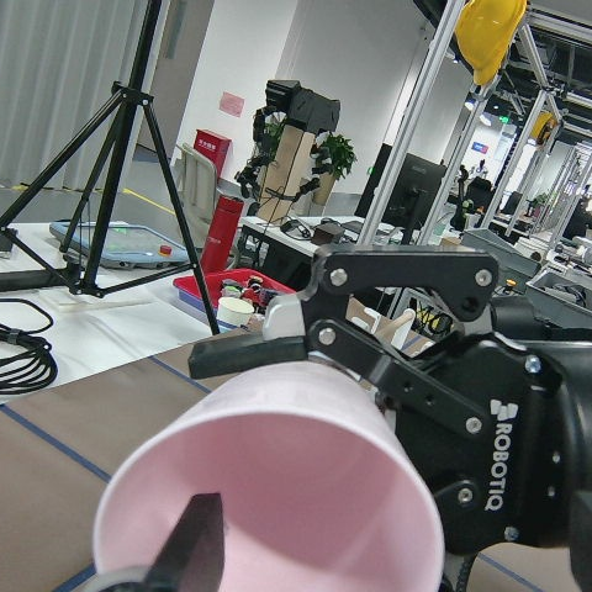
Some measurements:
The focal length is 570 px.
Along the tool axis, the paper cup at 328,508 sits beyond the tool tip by 21 mm.
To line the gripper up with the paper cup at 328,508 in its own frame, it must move 12 mm down.
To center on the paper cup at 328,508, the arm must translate left.
